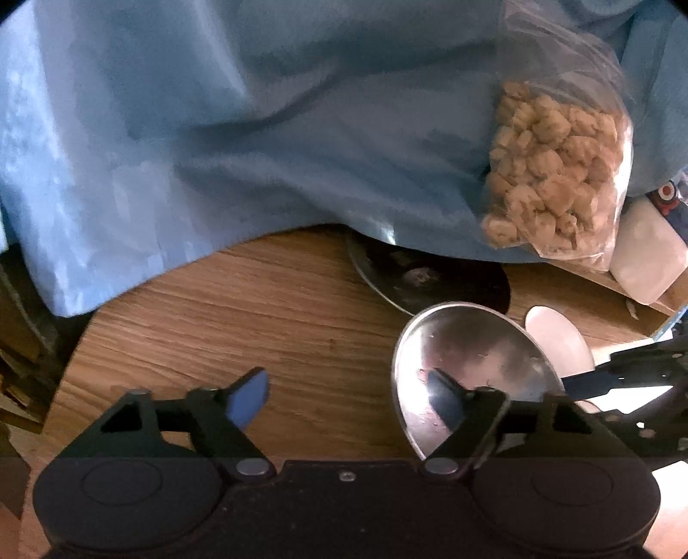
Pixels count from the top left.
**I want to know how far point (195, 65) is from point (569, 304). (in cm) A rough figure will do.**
44 centimetres

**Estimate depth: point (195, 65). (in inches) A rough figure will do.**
6 inches

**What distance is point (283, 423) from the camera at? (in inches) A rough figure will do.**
7 inches

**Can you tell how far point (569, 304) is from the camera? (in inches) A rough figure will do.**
13 inches

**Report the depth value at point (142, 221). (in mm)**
188 millimetres

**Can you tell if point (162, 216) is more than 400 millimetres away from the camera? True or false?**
false

